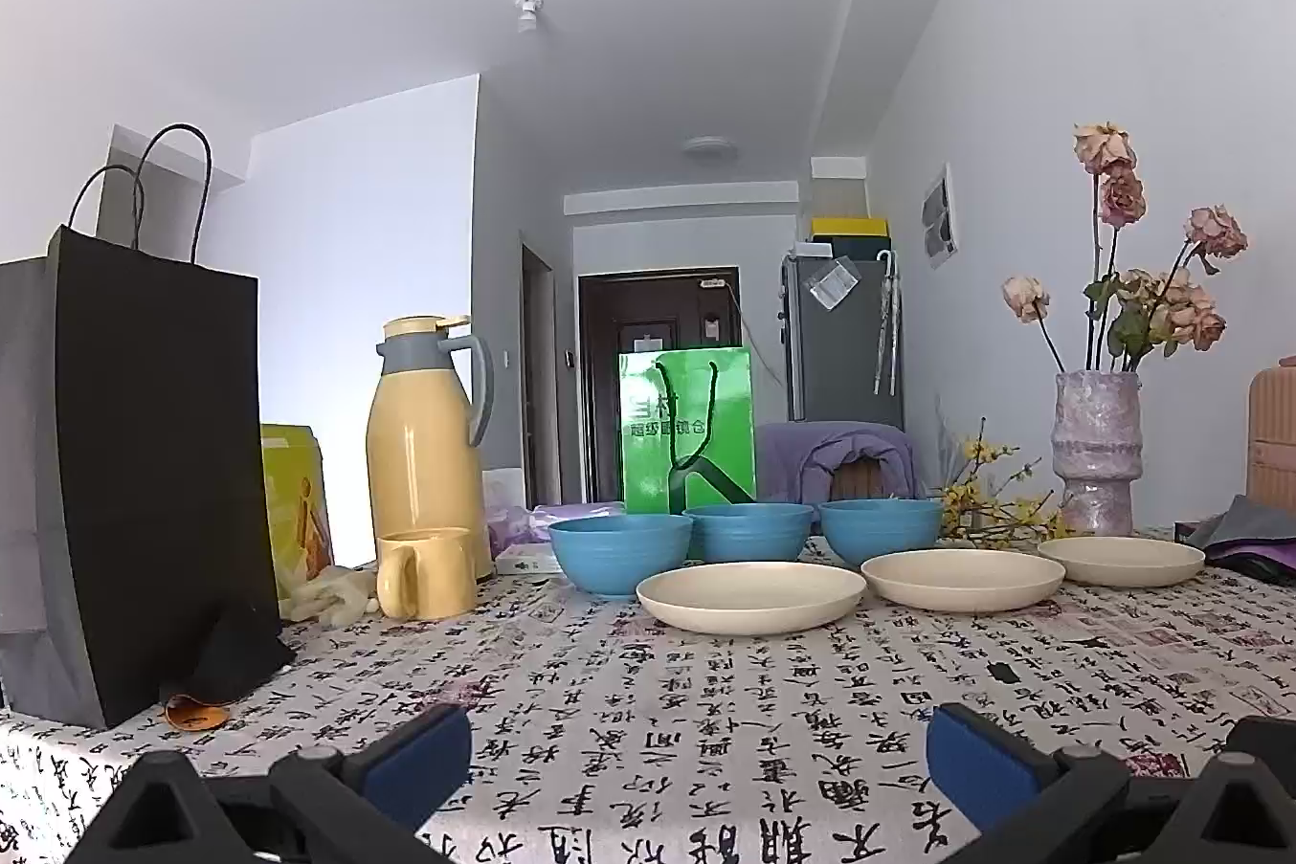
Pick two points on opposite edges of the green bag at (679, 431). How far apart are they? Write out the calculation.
Real size ≈ 16.7 cm
Opposite edges: (621, 434), (752, 428)
Size in the image = √((752 - 621)² + (434 - 428)²) = 131 px
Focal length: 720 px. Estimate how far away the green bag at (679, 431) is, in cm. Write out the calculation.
Distance = focal length · real size / size in the image = 720 · 16.7 / 131 = 91.8 cm
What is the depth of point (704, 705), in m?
0.408
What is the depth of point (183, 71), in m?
2.041
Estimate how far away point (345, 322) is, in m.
2.951
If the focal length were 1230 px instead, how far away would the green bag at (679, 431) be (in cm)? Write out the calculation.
Distance = focal length · real size / size in the image = 1230 · 16.7 / 131 = 156.8 cm
